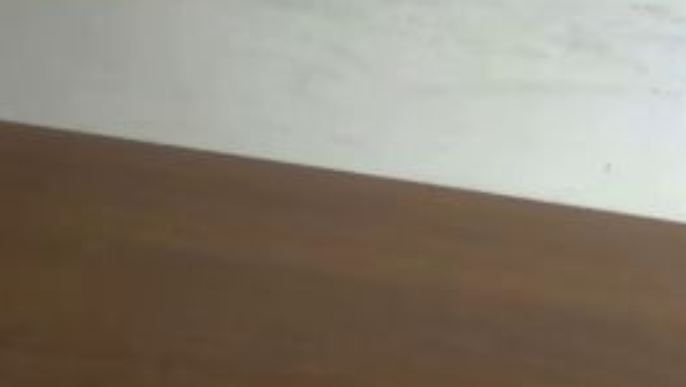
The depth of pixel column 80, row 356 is 40 centimeters.
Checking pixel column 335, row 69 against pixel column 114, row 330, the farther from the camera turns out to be pixel column 335, row 69.
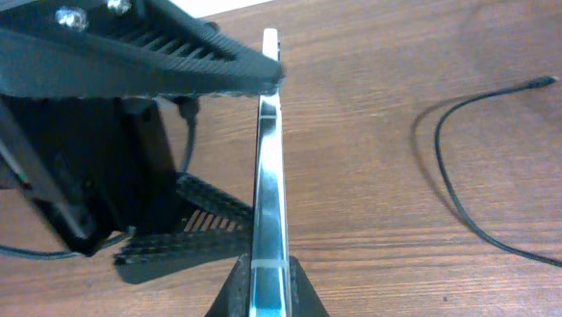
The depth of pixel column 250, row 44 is 47 centimeters.
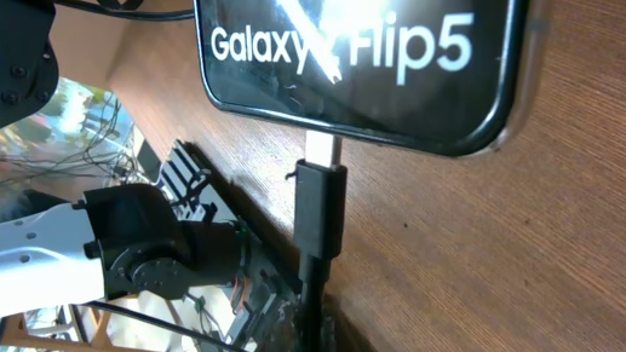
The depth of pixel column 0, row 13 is 16 centimeters.
